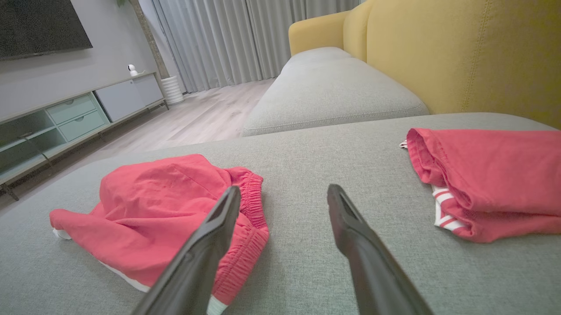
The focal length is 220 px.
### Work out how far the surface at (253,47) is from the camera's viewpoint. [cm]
Approximately 330.7 centimetres.

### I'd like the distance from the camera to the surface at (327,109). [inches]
Approximately 24.2 inches.

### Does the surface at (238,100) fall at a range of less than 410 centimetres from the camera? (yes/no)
Yes.

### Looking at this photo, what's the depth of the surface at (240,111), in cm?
Approximately 211.7 centimetres.

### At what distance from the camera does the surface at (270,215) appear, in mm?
Approximately 238 millimetres.

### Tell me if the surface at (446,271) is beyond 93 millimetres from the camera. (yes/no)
Yes.

